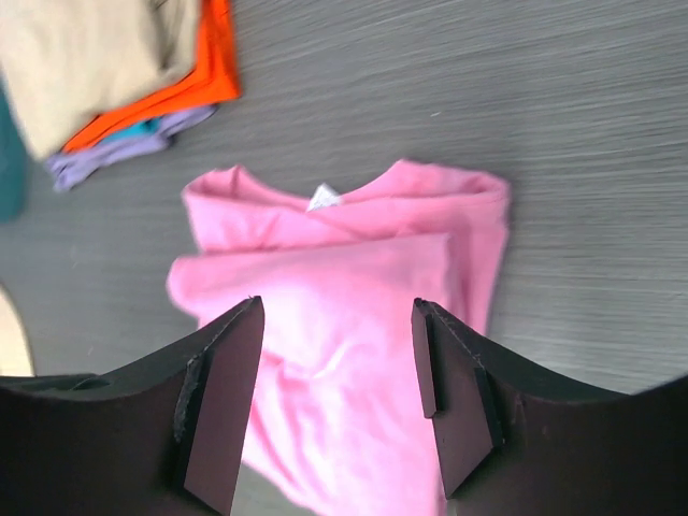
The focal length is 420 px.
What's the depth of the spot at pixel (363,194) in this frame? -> ~286 mm
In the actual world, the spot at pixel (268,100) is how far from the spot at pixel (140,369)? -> ~287 mm
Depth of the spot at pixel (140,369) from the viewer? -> ~82 mm
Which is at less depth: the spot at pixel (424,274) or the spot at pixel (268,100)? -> The spot at pixel (424,274)
